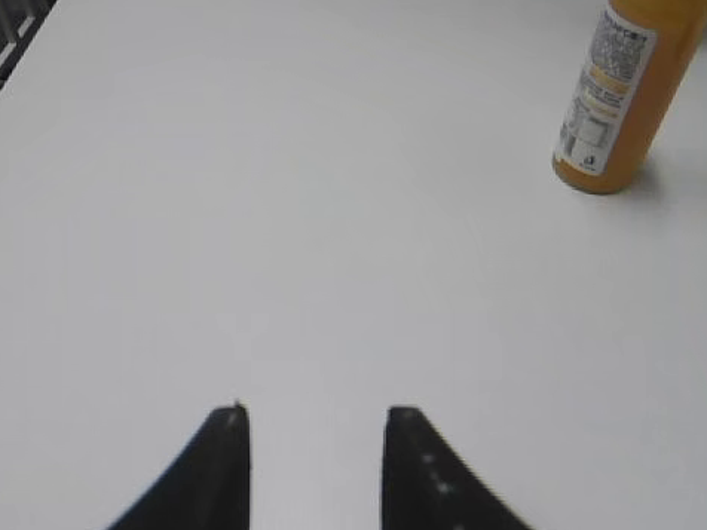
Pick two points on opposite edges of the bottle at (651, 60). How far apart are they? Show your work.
Real span ≈ 5.1 cm
Edge pixels: (593, 38), (684, 72)
Span in the image = √((684 − 593)² + (72 − 38)²) = 97 px
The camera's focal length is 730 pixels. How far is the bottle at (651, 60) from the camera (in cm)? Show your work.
Depth = focal length × real span ÷ span in the image = 730 × 5.1 ÷ 97 = 38.4 cm
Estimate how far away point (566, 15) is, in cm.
60.5
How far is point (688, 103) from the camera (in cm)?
52.8
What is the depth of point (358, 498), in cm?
35.3
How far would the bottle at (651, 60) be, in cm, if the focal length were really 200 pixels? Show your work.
Depth = focal length × real span ÷ span in the image = 200 × 5.1 ÷ 97 = 10.5 cm
